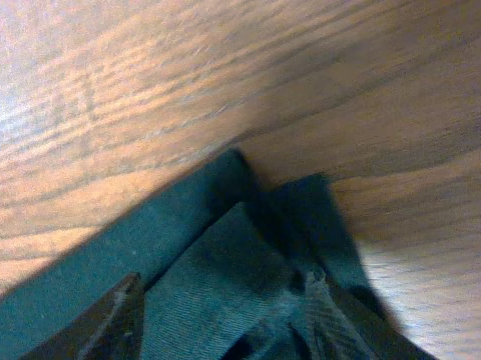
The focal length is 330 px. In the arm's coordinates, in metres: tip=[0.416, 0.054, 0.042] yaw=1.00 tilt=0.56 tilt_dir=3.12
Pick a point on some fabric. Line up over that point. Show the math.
Fabric: pixel (239, 251)
Going straight down, the gripper lands at: (256, 264)
Error right in the picture ~ -0.008 m
Error up in the picture ~ 0.005 m
Picture right, in the arm's axes = (cos(yaw), sin(yaw)) = (cos(1.00), sin(1.00)) = (0.540, 0.841)
Picture up, in the arm's axes = (-sin(yaw), cos(yaw)) = (-0.841, 0.540)
Move = error right * picture right + error up * picture up = -0.008 * (0.540, 0.841) + 0.005 * (-0.841, 0.540) = (-0.009, -0.004) m
Goal = tip + move = (0.416, 0.054) + (-0.009, -0.004) = (0.407, 0.050) m
Length of the move = sqrt((-0.009)**2 + (-0.004)**2) = 0.010 m
Lined up to begin with (within 0.02 m)? 0.010 < 0.02, so yes
